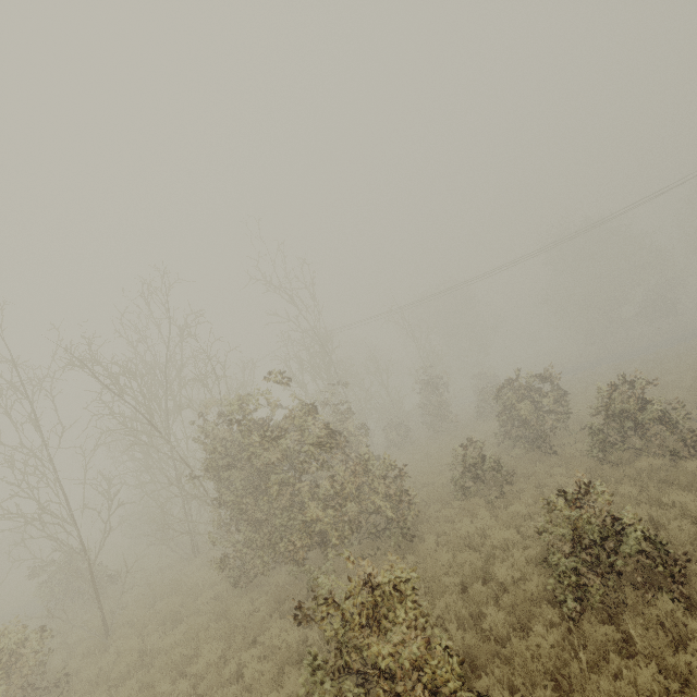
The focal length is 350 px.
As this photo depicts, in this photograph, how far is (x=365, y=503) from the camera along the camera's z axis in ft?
37.9

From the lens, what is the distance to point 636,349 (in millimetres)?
34312

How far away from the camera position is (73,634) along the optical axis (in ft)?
38.7

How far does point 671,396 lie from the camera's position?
15883 millimetres

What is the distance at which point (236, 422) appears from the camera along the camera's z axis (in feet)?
28.3

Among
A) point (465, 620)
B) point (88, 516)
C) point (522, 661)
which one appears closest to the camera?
point (522, 661)

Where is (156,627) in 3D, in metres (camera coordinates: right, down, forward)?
(-6.09, 8.85, 11.05)

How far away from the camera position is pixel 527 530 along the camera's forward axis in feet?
31.2

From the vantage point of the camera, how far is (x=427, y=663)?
4902mm

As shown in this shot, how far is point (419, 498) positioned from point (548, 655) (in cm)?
883

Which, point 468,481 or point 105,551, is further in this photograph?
point 105,551

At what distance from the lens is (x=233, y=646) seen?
8.28 meters

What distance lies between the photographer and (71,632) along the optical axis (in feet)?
41.2

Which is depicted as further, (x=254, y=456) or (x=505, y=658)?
(x=254, y=456)

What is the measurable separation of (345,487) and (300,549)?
2134 mm

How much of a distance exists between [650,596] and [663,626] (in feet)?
1.50

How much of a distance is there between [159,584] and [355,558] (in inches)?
352

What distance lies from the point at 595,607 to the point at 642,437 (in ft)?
24.0

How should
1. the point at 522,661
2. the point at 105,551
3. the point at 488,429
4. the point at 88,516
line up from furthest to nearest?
1. the point at 88,516
2. the point at 105,551
3. the point at 488,429
4. the point at 522,661

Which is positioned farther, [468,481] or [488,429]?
[488,429]

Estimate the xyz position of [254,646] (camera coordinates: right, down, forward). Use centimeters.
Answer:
(-230, 728, 852)
